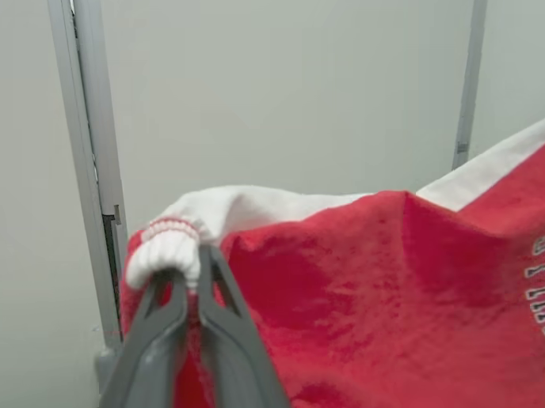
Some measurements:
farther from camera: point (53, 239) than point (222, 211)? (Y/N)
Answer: Y.
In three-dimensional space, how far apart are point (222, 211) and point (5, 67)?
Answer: About 53.2 centimeters.
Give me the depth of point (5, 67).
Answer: About 47.3 centimeters.
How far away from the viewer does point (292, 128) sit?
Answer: About 83.2 centimeters.
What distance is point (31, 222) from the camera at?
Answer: About 52.9 centimeters.
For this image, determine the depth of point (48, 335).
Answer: About 57.7 centimeters.
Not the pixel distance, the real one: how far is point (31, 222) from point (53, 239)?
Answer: About 4.3 centimeters.
